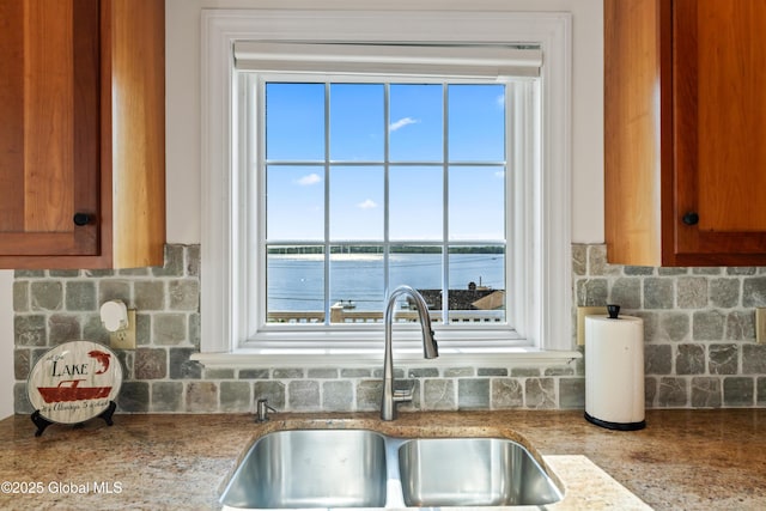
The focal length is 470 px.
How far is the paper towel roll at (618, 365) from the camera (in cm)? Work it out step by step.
Edge pixels: (618, 315), (617, 428)
Physical size ≈ 32.6 cm
Apparent size = √((618 − 617)² + (428 − 315)²) = 113 px
Depth = focal length × physical size / apparent size = 470 × 32.6 / 113 = 135.6 cm
